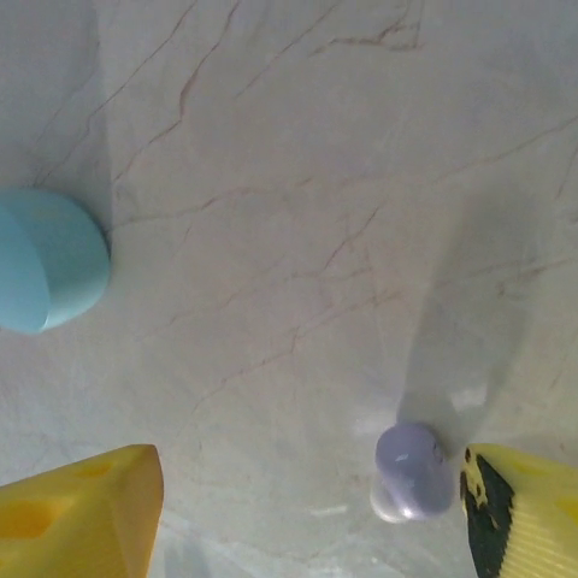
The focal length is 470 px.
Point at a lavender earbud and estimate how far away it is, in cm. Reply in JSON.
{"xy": [411, 473], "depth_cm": 10.4}
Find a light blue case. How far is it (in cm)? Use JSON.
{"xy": [21, 258], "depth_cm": 12.4}
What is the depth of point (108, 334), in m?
0.159
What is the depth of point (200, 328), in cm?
13.6
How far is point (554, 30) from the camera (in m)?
0.074
